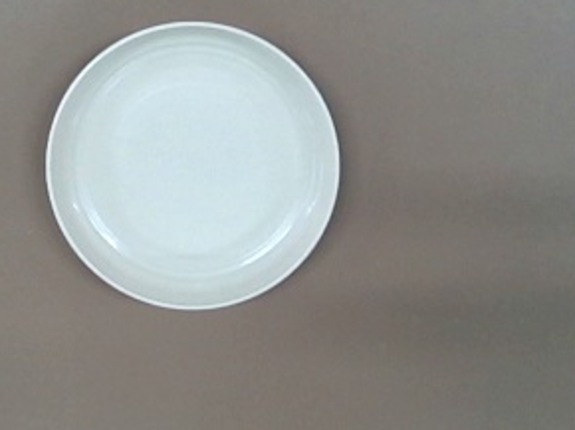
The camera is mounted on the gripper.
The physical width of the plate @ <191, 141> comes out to 20 cm.
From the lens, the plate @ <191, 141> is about 53 cm away.
